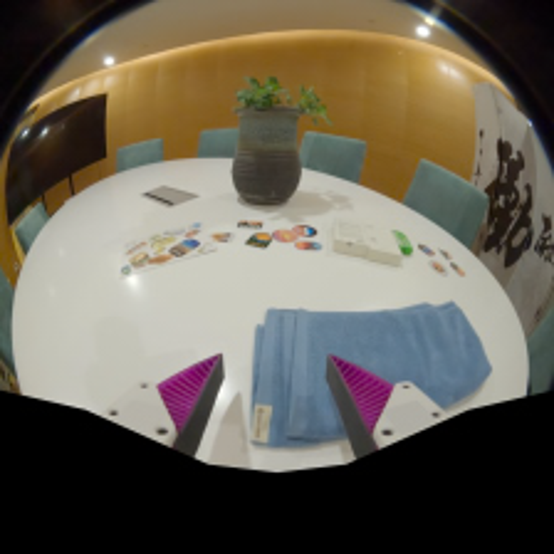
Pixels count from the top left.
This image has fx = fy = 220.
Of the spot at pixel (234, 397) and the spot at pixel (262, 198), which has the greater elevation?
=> the spot at pixel (262, 198)
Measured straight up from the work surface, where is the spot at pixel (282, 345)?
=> 1.6 cm
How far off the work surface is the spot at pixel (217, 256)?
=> 0.0 cm
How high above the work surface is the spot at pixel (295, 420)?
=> 2.7 cm
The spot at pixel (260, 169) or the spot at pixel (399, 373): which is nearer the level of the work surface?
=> the spot at pixel (399, 373)
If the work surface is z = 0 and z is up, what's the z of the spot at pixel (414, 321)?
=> 1.5 cm
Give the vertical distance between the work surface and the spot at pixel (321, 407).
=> 2.6 cm
